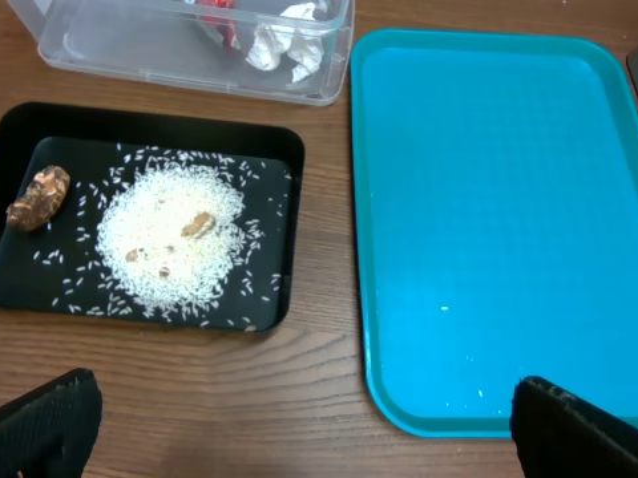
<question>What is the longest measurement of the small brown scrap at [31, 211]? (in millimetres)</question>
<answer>61 mm</answer>
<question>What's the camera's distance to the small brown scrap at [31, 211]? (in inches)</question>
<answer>14.0 in</answer>
